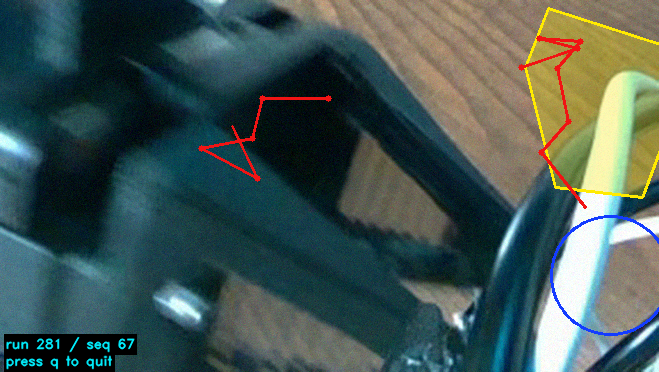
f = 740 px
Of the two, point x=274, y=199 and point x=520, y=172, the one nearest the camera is point x=274, y=199.
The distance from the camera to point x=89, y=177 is 14 cm.
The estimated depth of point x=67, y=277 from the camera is 13 cm.
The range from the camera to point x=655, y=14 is 40 cm.
